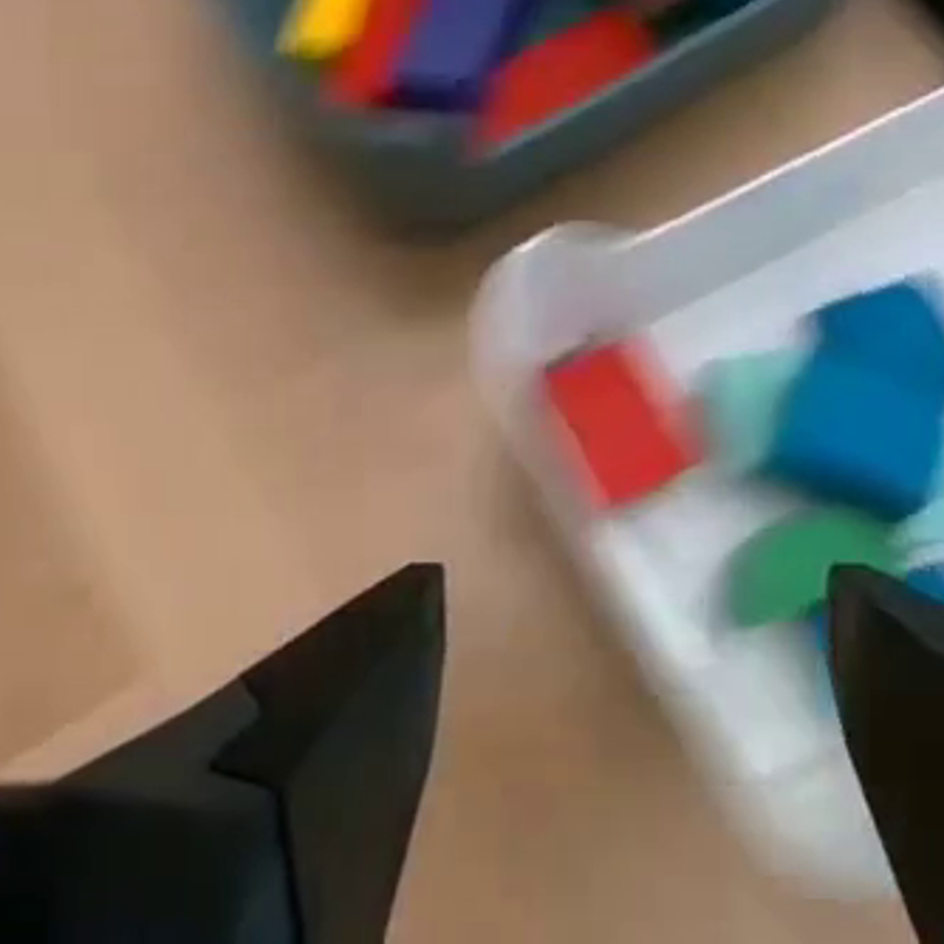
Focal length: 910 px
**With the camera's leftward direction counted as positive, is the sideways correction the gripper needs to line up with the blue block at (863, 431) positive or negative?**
Negative.

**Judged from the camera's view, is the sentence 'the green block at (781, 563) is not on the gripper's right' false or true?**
False.

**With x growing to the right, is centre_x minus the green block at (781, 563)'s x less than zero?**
Yes.

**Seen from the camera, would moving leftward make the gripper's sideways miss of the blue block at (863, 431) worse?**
Yes.

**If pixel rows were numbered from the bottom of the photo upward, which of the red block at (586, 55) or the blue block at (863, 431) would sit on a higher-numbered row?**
The red block.

